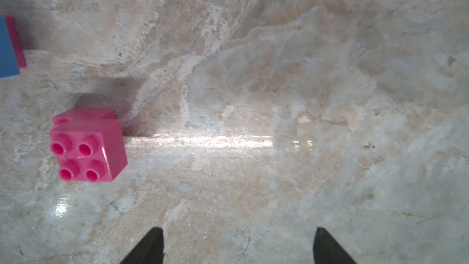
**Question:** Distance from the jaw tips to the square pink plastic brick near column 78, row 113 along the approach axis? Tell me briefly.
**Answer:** 7.0 cm from the fingertips.

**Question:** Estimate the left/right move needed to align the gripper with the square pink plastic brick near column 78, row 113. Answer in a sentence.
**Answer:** It's 11.4 cm left.

